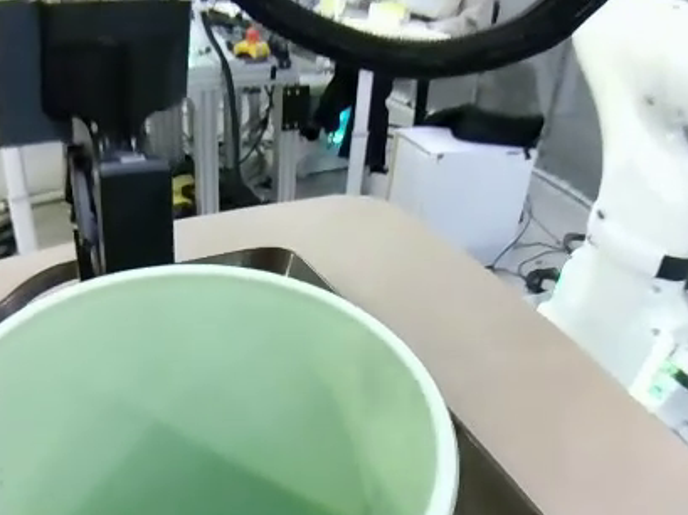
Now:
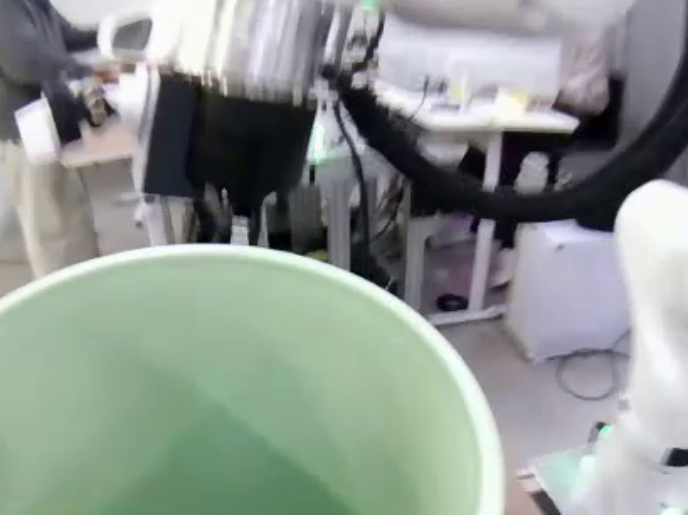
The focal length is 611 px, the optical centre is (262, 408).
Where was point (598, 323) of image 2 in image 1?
[485, 233]
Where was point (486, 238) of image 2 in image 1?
[359, 159]
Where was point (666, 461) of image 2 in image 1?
[659, 274]
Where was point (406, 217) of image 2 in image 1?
[277, 130]
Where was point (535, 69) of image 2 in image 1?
out of view
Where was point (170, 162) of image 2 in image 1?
moved
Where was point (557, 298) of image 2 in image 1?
[439, 210]
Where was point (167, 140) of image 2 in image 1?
moved
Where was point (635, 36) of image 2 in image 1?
out of view
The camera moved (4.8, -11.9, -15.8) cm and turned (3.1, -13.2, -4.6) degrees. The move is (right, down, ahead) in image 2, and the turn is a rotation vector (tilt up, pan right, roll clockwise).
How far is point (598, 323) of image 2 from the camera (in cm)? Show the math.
In image 1: (485, 233)
Lens distortion: too large to triangulate
Estimated depth ≈ 202.5 cm
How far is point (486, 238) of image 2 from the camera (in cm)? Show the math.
In image 1: (359, 159)
Lens distortion: too large to triangulate
Estimated depth ≈ 216.6 cm
